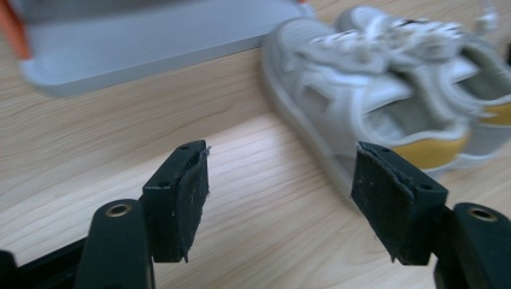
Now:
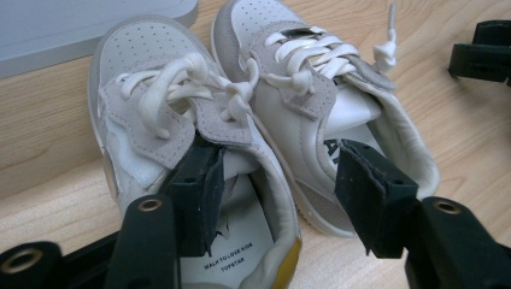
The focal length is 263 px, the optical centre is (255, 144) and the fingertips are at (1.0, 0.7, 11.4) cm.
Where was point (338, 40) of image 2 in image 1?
[440, 23]
